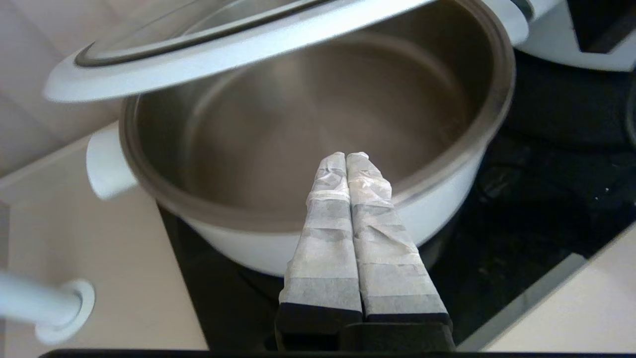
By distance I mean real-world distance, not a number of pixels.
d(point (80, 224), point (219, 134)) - 0.18 m
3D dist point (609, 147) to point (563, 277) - 0.15 m
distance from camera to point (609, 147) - 0.31 m
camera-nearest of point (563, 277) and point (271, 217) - Point (271, 217)
